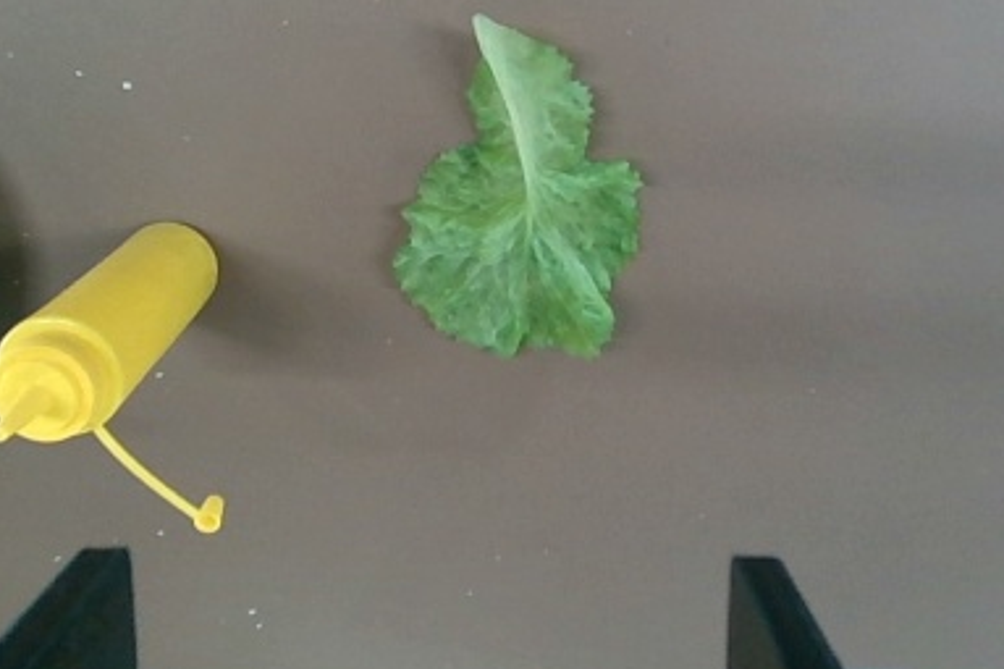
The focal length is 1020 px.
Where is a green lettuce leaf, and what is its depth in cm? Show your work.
Position in the image: (520, 224)
Endpoints: (481, 344), (578, 81)
Size in the image = √((578 - 481)² + (344 - 81)²) = 280 px
True size ≈ 13.9 cm
Depth = focal length · true size / size in the image = 1020 · 13.9 / 280 = 50.6 cm
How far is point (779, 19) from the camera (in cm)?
47.3
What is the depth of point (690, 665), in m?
0.572
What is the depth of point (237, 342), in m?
0.515
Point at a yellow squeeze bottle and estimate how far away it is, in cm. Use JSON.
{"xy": [66, 368], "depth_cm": 35.9}
